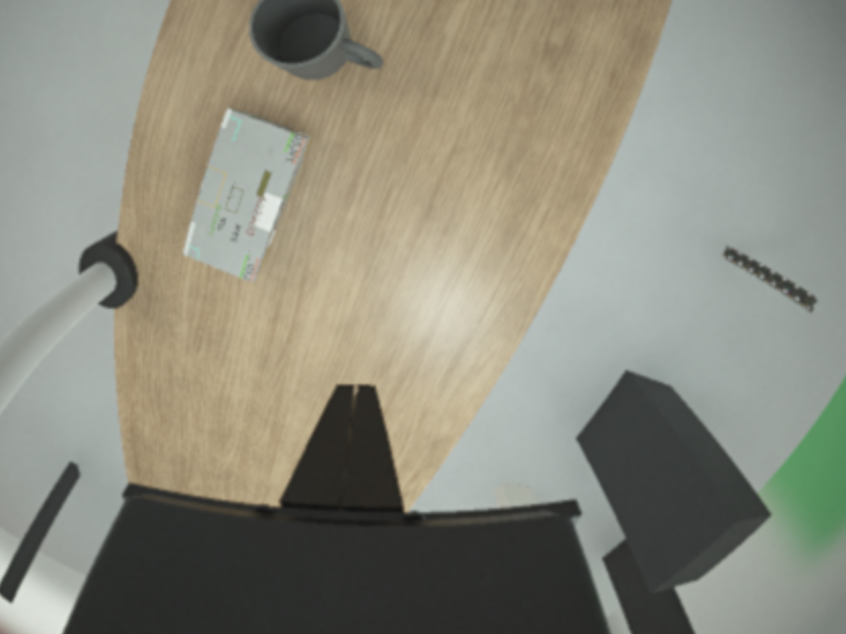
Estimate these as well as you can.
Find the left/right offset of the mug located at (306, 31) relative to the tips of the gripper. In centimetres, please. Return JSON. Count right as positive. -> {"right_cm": -6.8}
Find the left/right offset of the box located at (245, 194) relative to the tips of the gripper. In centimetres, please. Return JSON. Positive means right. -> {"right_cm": -12.7}
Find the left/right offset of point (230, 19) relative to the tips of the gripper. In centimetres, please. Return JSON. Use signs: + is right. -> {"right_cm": -14.8}
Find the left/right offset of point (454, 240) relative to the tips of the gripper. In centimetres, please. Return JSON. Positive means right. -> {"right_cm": 8.5}
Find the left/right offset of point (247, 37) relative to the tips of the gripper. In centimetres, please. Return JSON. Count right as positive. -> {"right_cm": -13.0}
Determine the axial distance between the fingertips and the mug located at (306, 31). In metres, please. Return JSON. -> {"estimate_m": 0.290}
